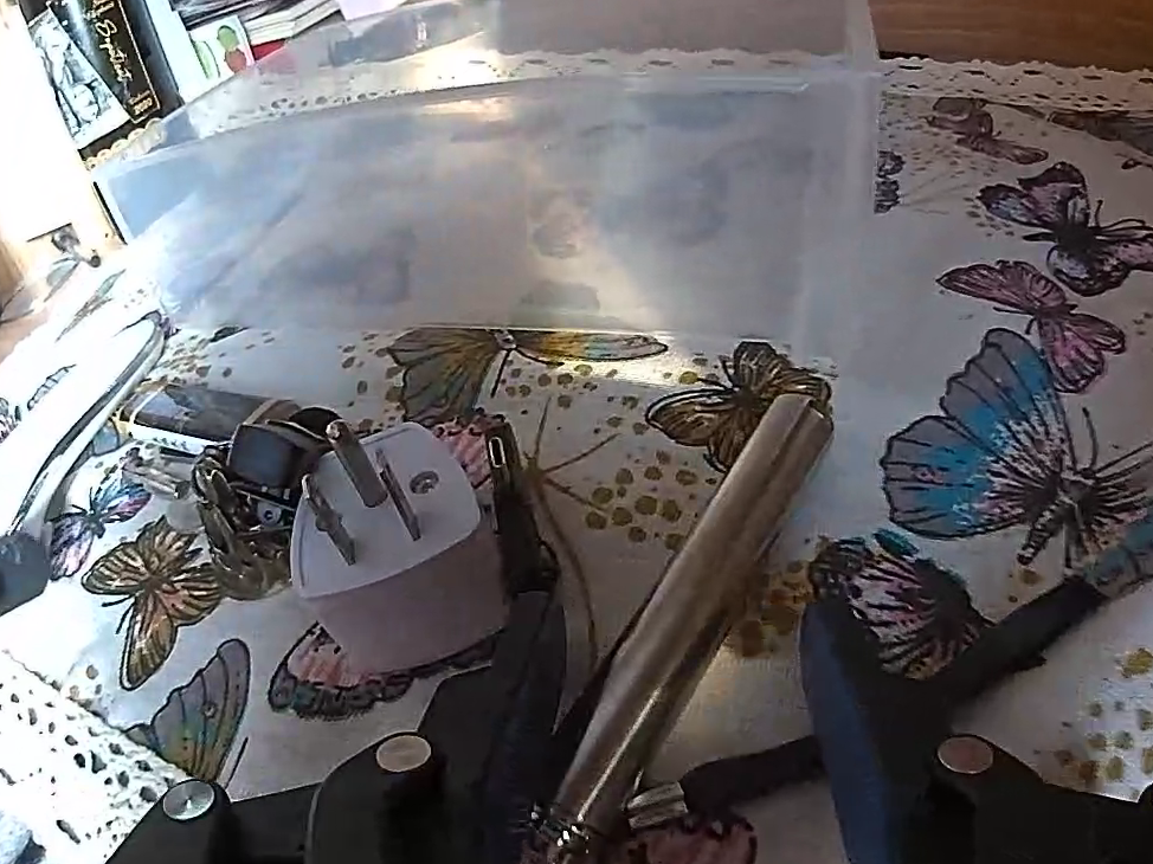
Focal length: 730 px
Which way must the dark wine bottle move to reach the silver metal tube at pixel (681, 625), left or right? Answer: right
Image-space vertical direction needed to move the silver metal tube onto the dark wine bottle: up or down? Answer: up
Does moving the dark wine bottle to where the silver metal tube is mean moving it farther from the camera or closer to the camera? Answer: closer
